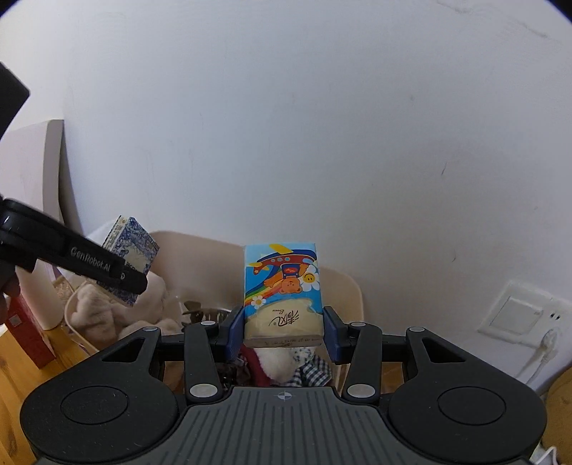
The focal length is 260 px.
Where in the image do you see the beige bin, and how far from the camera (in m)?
[343,286], 0.306 m

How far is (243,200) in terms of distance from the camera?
0.317 metres

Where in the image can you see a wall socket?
(518, 311)

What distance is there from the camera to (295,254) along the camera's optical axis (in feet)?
0.455

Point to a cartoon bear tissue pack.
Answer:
(282,289)

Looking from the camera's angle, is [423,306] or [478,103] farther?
[423,306]

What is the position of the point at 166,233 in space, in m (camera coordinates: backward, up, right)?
(-0.349, 0.027, -0.160)

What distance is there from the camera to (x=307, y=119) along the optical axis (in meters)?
0.244

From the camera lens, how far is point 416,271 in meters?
0.280

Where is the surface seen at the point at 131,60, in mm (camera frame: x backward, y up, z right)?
(-265, 276, -217)

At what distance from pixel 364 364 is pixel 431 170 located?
0.745 feet

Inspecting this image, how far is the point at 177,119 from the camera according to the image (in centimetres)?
29.1

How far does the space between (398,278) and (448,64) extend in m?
0.243

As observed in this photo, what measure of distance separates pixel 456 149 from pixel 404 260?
0.447 ft

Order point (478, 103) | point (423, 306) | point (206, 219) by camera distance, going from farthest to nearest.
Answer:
1. point (206, 219)
2. point (423, 306)
3. point (478, 103)

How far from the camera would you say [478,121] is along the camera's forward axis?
18.0 centimetres

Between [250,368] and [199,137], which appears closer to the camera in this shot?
[250,368]

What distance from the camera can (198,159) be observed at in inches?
12.23

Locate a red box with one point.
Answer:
(29, 333)

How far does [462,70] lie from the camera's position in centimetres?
16.2

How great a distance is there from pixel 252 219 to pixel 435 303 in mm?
251
